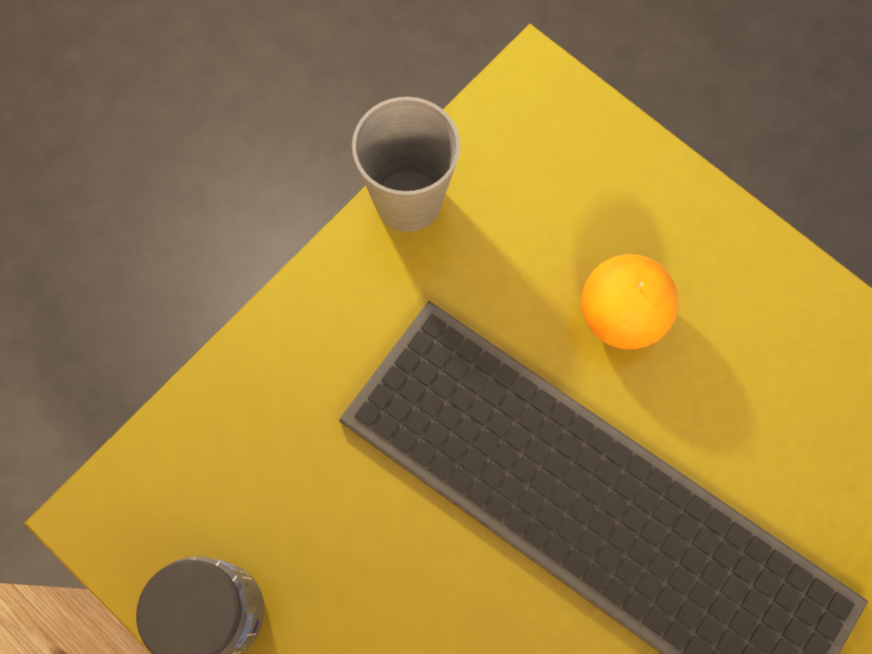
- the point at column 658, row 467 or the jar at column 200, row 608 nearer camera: jar at column 200, row 608
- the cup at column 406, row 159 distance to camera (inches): 34
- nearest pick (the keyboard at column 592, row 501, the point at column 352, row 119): keyboard at column 592, row 501
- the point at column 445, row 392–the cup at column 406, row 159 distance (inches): 8
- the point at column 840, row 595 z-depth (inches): 30
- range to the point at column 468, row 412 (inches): 32
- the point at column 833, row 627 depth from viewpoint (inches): 30
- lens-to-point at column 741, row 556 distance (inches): 31
